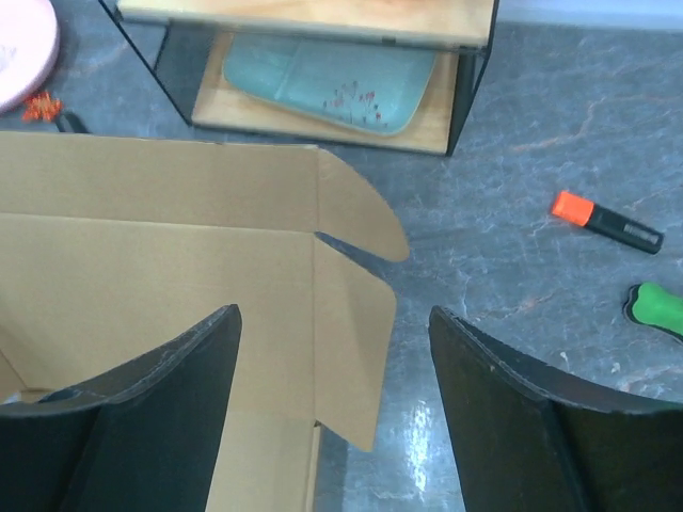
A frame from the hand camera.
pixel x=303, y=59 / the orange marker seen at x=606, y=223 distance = 0.358 meters
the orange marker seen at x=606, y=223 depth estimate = 0.406 meters
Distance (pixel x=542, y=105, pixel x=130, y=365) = 0.492 meters
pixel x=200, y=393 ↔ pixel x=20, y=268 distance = 0.249 meters
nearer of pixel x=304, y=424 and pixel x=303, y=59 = pixel x=304, y=424
